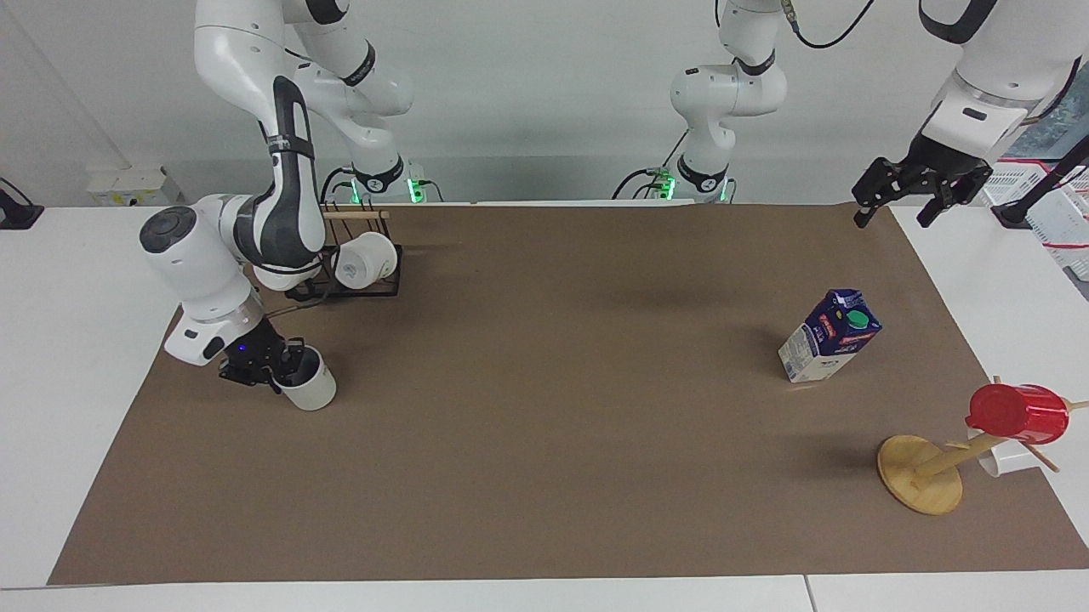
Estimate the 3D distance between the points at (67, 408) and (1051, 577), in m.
1.644
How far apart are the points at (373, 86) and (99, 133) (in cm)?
129.9
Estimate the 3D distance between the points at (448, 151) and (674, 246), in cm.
101.9
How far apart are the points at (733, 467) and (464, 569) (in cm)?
46.9
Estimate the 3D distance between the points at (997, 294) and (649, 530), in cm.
94.5
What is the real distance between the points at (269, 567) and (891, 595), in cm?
93.2
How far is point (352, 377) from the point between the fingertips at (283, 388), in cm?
11.7
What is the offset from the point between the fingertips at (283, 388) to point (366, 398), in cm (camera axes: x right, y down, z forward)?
12.4, 2.7, 5.1
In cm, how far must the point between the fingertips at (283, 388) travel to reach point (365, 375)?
13.9
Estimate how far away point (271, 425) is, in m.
0.913
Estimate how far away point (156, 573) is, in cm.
77.6
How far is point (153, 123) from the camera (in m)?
1.705
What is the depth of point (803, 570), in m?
0.791
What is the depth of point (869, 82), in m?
1.702
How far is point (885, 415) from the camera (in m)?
0.948
